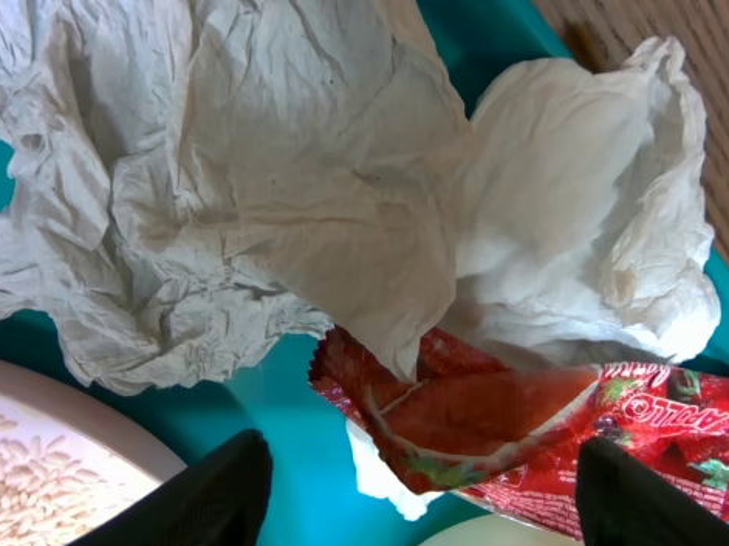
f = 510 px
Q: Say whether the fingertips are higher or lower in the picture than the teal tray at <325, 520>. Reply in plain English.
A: The fingertips are higher in the picture.
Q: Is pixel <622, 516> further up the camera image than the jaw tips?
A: No.
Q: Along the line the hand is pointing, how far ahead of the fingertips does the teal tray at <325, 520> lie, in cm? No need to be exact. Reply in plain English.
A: The gripper's remaining advance to be level with the teal tray at <325, 520> is 4 cm.
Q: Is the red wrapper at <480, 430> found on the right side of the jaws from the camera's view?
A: yes
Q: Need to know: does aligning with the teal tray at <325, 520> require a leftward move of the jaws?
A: yes
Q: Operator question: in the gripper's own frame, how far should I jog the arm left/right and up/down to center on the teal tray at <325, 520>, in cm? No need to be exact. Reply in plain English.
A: The alignment correction needed for the teal tray at <325, 520> in gripper coordinates is 3 cm to the left and 7 cm down.
